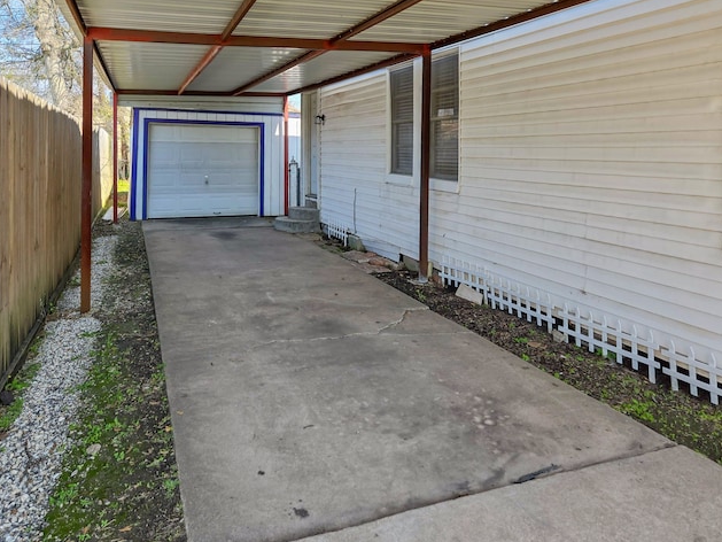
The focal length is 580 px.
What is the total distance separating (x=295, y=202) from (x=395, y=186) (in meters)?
6.12

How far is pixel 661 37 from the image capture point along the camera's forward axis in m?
3.98

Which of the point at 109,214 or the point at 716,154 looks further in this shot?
the point at 109,214

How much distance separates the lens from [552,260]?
5.15 metres

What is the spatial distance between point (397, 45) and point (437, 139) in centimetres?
122

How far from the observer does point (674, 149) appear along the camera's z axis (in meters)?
3.93

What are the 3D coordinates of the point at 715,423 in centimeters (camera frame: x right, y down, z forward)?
(212, 91, 346)

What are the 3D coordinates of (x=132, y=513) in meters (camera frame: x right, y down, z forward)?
(-1.00, 1.06, 2.53)

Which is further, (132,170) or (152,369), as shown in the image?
(132,170)

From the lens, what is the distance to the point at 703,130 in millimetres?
3714

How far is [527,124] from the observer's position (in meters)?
5.37

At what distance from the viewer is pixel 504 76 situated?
5.66 m

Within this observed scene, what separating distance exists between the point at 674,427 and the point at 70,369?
13.2 ft

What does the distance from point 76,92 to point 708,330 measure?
21.6 metres

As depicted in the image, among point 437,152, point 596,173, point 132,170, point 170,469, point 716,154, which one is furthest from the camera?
point 132,170

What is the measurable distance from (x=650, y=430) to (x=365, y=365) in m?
1.89

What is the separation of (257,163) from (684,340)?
10.8 meters

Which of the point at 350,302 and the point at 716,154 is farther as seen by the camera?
the point at 350,302

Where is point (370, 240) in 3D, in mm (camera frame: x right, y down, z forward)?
(143, -474, 8999)

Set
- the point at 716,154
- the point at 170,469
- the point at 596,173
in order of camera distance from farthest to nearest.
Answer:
1. the point at 596,173
2. the point at 716,154
3. the point at 170,469

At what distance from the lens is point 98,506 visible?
257 cm

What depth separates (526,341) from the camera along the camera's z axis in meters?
4.93

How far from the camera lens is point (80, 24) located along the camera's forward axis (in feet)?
17.3
